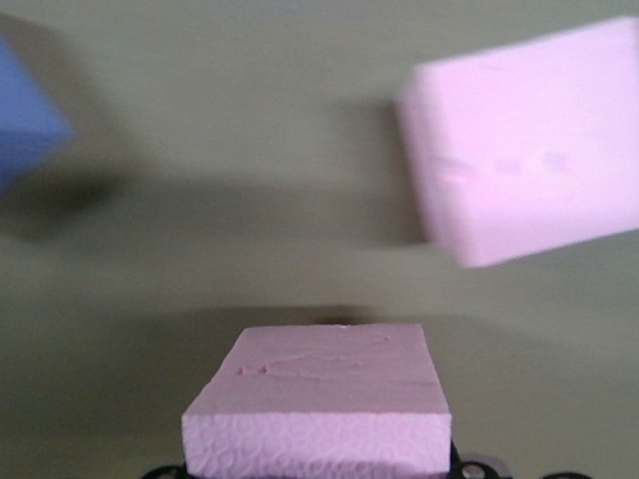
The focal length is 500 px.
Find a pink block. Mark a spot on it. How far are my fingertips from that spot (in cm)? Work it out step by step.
Where the fingertips would meet: at (331, 423), depth ≈ 16.4 cm
Pink block: at (535, 151), depth ≈ 13.9 cm
Ahead = object depth - fingertip depth = 13.9 - 16.4 = -2.5 cm
Right of the fingertips ≈ 5.9 cm
Down from the fingertips ≈ -8.5 cm
Distance = √(ahead² + right² + down²) = √((-2.5)² + 5.9² + (-8.5)²) = 10.6 cm
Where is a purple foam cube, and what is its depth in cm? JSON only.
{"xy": [7, 126], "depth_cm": 16.4}
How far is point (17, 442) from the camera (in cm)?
21.0
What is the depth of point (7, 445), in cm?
21.0
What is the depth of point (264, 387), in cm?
12.1
